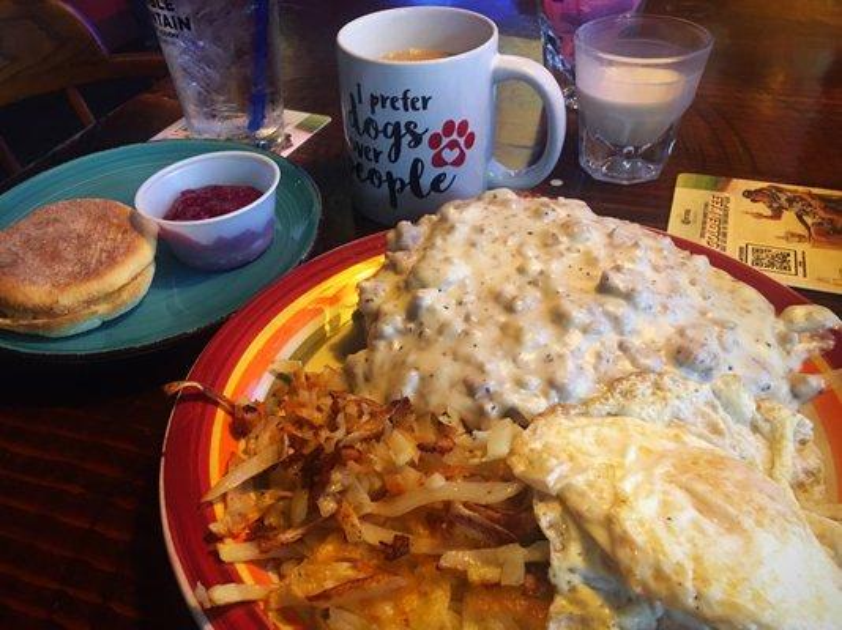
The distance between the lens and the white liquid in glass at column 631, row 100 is 59.2 cm.
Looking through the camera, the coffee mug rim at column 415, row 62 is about 52.1 cm away.
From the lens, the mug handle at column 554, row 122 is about 55.2 cm away.
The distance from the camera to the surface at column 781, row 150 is 63.6 cm.
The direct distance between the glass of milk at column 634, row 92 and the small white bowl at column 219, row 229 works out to 23.8 cm.
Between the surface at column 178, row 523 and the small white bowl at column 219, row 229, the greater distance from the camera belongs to the small white bowl at column 219, row 229.
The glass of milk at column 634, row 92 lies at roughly 59.2 cm from the camera.
